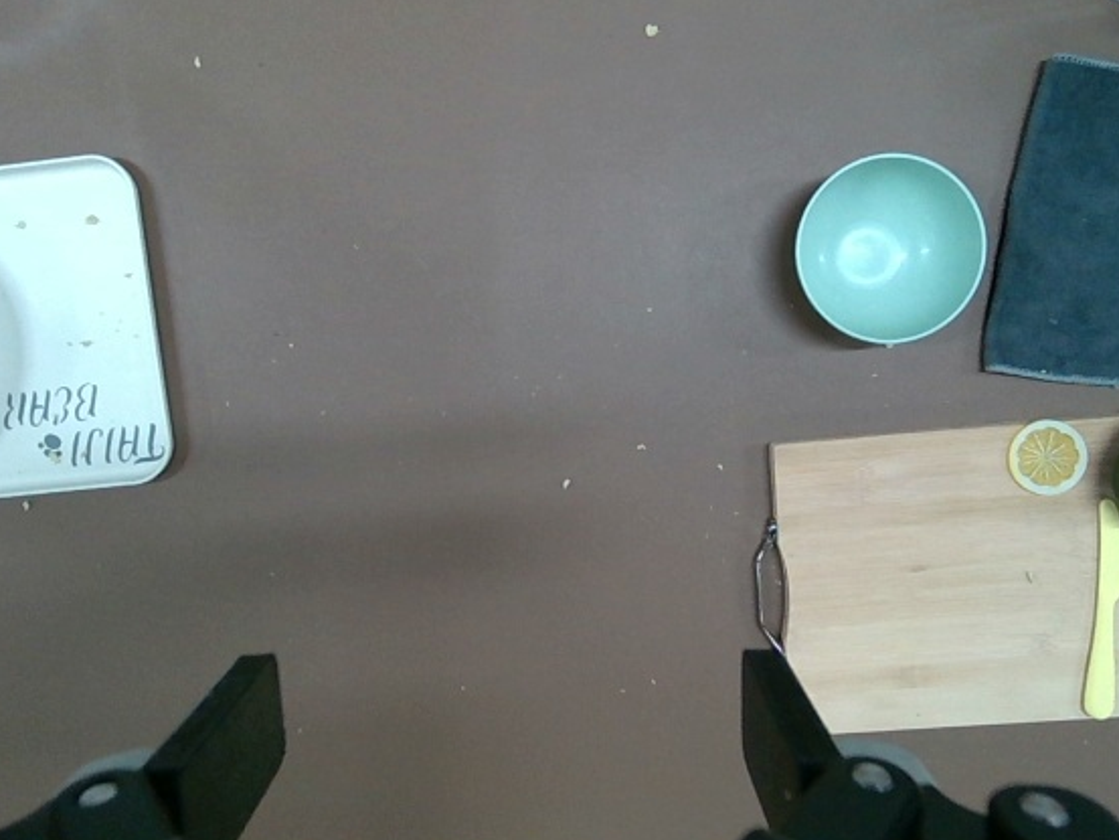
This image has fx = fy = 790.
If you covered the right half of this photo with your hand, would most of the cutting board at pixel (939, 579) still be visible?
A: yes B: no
B
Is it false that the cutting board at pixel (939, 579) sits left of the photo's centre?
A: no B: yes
B
